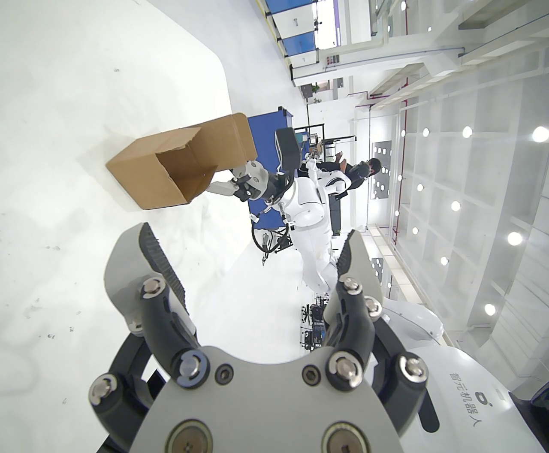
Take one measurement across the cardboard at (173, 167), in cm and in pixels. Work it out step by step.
Physical span ≈ 21.2 cm
Opposite edges: (118, 182), (254, 147)
Span in the image = √((254 - 118)² + (182 - 147)²) = 140 px
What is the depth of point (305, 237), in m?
0.475
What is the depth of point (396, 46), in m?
4.750
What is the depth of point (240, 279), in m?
2.711
